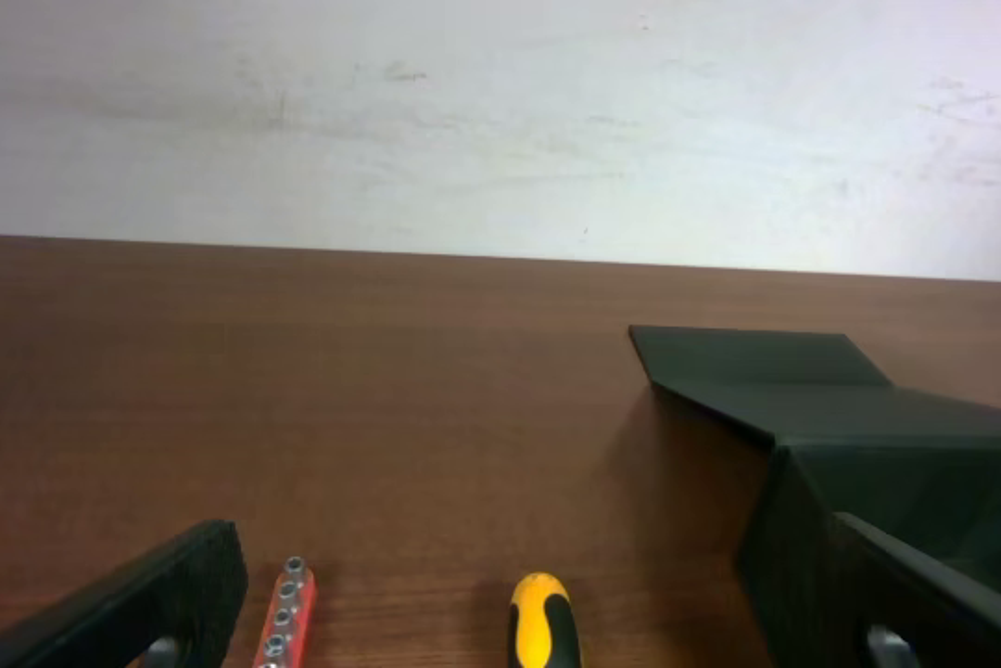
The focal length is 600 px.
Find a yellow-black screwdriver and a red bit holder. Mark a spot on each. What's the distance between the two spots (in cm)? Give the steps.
Yellow-black screwdriver: pixel (544, 637), depth ≈ 23.4 cm
Red bit holder: pixel (293, 600), depth ≈ 25.4 cm
Offset across the image ≈ 10.6 cm
Depth offset = 25.4 - 23.4 = 2.0 cm
Distance = √(offset across the image² + depth offset²) = √(10.6² + 2.0²) = 10.8 cm
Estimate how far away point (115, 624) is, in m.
0.067
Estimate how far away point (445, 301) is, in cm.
53.6
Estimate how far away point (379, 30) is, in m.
0.517
